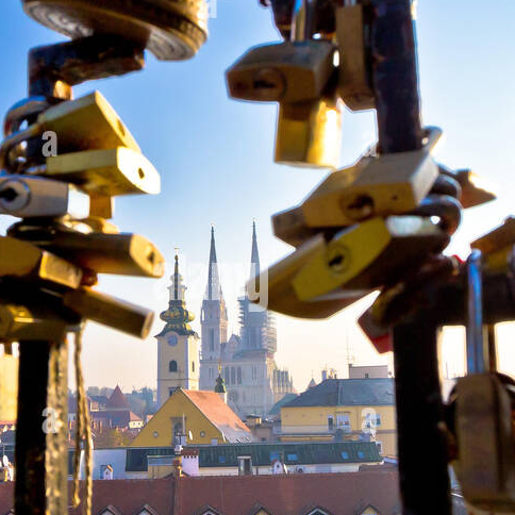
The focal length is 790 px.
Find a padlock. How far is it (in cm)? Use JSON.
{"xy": [482, 414], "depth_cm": 22.9}
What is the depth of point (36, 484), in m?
0.239
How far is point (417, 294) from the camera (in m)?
0.234
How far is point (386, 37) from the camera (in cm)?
23.7
